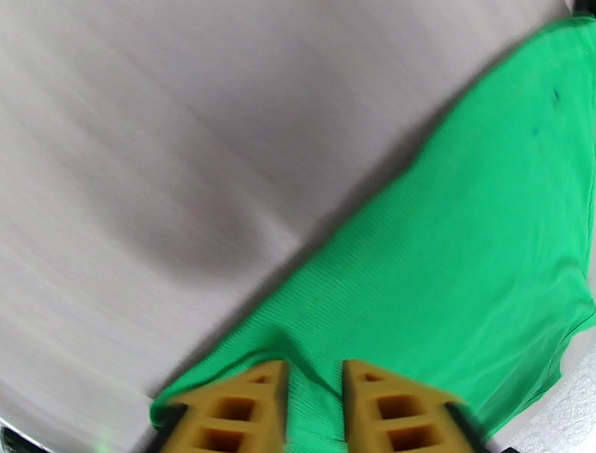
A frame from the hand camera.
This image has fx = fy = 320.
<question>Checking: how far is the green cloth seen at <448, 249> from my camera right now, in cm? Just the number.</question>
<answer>13.3</answer>
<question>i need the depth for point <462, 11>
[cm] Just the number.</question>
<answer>9.2</answer>
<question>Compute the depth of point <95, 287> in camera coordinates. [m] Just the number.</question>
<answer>0.097</answer>
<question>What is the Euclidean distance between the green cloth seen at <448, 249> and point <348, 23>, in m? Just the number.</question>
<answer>0.102</answer>
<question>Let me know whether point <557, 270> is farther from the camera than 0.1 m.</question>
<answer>yes</answer>
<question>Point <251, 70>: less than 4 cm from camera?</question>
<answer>no</answer>
